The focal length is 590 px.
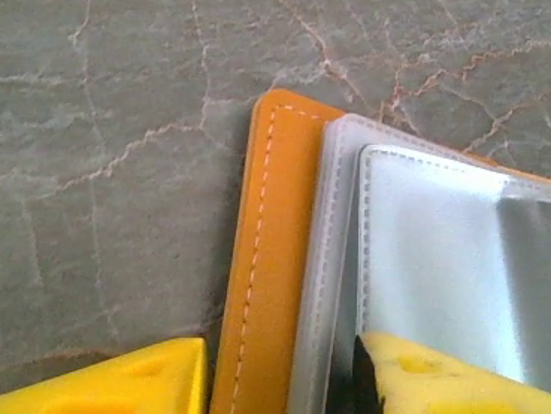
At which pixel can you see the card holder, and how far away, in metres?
(263, 286), 0.105 metres

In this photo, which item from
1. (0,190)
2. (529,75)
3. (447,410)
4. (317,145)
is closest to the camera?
(447,410)

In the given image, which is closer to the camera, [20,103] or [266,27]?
[20,103]

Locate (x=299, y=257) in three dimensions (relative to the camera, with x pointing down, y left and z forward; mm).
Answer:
(9, -4, 109)

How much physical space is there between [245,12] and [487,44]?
0.063 metres

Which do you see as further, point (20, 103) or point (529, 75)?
point (529, 75)

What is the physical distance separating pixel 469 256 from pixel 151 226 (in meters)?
0.064

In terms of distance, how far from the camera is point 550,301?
5.06 inches

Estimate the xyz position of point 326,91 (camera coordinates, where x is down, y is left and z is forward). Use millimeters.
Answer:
(-24, -10, 120)

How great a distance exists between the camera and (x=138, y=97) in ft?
0.340

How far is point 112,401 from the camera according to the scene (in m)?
0.074

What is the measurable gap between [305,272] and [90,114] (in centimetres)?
4.7

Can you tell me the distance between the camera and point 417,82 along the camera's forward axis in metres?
0.129

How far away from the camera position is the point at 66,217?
9.6 cm

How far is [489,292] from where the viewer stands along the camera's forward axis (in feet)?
0.399

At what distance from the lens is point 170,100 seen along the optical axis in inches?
4.17

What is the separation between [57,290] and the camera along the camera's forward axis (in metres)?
0.093

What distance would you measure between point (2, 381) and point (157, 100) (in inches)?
2.03
